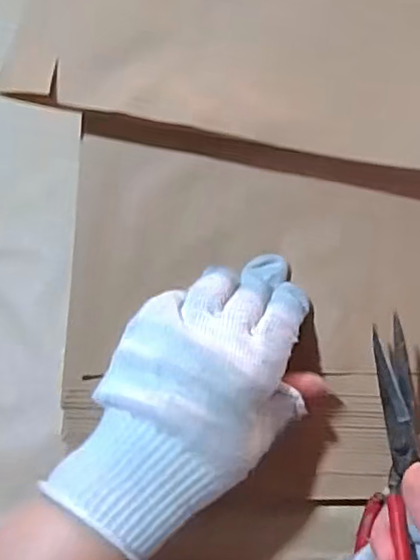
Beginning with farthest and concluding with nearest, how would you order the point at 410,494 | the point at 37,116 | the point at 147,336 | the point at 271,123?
the point at 37,116 → the point at 271,123 → the point at 147,336 → the point at 410,494

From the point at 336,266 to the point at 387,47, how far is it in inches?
5.83

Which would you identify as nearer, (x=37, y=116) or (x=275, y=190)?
(x=275, y=190)

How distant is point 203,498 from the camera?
1.001 ft

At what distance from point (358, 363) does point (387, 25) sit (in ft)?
0.73

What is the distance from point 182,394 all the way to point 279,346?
59 mm

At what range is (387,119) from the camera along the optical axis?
37.1cm

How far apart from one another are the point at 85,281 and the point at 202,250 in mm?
74

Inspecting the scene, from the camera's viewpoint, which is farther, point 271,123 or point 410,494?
point 271,123

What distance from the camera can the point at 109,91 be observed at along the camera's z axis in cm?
36.9

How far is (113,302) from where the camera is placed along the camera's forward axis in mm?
391

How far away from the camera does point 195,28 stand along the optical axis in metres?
0.38

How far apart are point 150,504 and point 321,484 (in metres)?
0.12

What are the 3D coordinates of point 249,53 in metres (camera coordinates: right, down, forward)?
(0.026, -0.143, 0.379)

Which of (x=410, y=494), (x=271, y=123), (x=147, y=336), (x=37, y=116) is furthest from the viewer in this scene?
(x=37, y=116)

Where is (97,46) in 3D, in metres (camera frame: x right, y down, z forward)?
(-0.066, -0.141, 0.376)

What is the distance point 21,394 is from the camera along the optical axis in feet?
1.49

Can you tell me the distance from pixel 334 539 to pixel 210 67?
313 mm

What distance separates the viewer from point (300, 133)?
369 millimetres

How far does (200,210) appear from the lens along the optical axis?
38.6cm

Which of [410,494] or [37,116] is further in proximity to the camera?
[37,116]

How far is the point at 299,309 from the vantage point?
35.5 cm

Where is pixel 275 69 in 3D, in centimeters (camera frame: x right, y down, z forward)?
(4.2, -13.3, 37.8)
